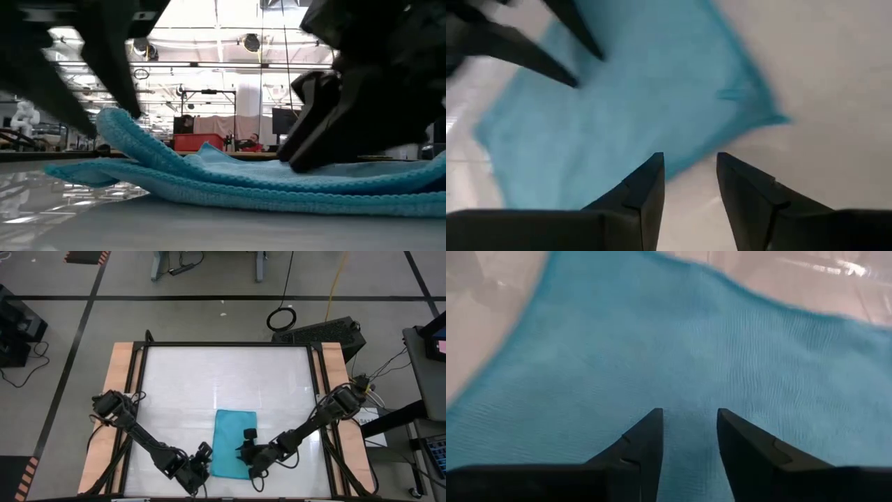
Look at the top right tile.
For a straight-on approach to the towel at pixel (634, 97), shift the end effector 40 mm left and 16 mm up.
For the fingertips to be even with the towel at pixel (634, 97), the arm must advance 84 mm.
